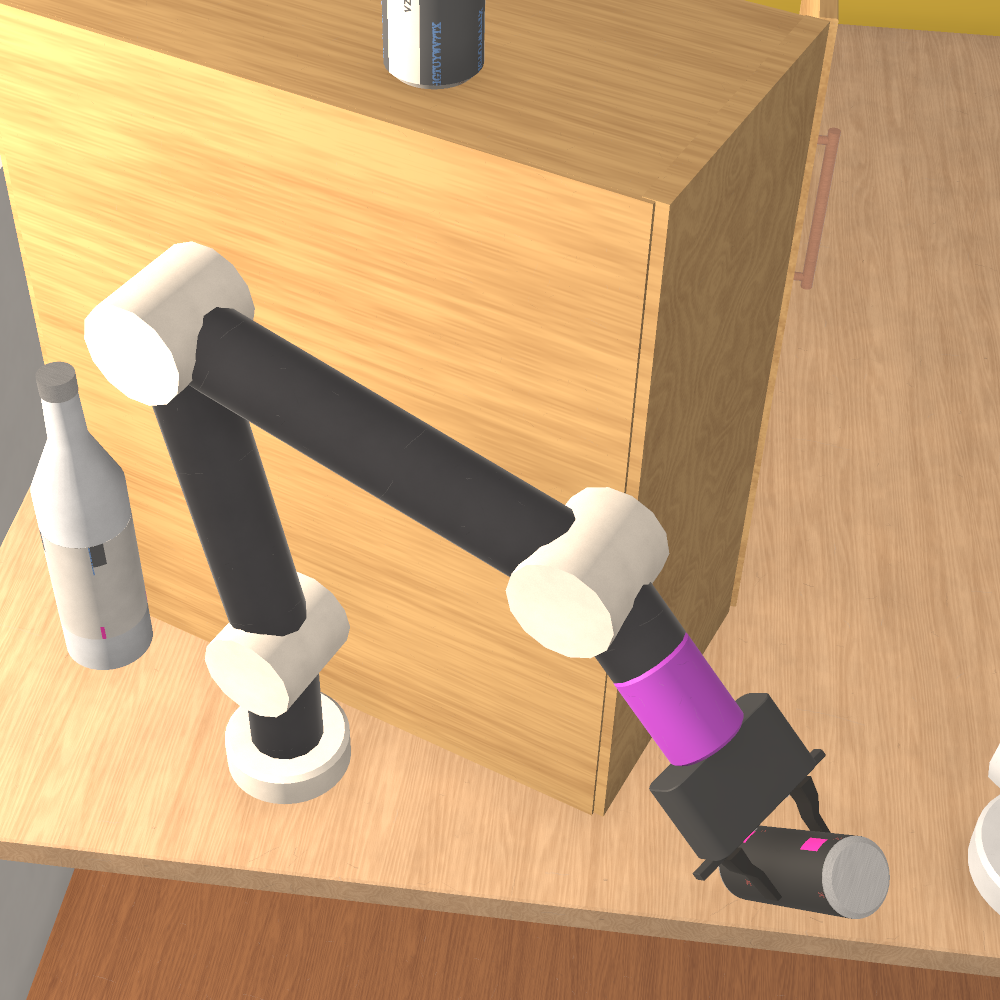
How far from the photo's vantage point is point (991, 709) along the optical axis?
1.427 m

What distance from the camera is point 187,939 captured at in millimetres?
2231

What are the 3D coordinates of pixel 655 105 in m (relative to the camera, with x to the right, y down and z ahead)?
(0.097, -0.246, 1.022)

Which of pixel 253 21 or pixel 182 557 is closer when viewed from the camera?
pixel 253 21

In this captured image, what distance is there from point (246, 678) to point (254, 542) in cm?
12.4

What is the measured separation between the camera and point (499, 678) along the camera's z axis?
4.213 feet

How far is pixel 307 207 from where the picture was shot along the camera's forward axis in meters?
1.076

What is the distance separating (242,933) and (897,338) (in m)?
1.184

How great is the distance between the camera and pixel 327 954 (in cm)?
221.9

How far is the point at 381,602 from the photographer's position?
1300mm

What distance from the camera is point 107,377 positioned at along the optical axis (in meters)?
1.103

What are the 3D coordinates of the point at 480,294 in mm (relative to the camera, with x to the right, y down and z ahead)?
(-12, -131, 1048)

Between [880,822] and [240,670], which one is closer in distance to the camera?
[240,670]

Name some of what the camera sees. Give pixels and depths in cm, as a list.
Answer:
- bottle (87,533): 132.6 cm

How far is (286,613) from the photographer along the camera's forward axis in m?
1.229

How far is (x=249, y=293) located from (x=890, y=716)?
26.72 inches

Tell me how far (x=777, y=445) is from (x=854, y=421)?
9.5 centimetres

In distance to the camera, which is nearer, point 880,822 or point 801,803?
point 801,803
